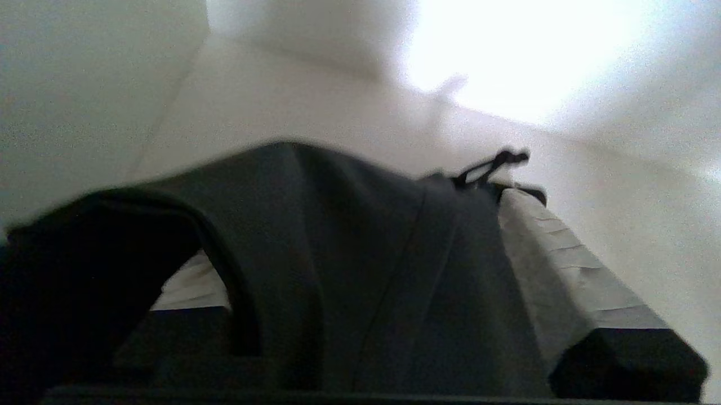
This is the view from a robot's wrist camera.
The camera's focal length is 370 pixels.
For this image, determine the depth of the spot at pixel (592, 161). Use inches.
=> 15.5 in.
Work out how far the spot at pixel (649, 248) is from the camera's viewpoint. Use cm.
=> 34.9 cm.
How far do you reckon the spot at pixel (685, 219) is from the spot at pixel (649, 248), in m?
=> 0.064 m.
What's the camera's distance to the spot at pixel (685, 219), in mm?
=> 371 mm.
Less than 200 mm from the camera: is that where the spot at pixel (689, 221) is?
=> No.
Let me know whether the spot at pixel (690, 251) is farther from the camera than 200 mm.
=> Yes.
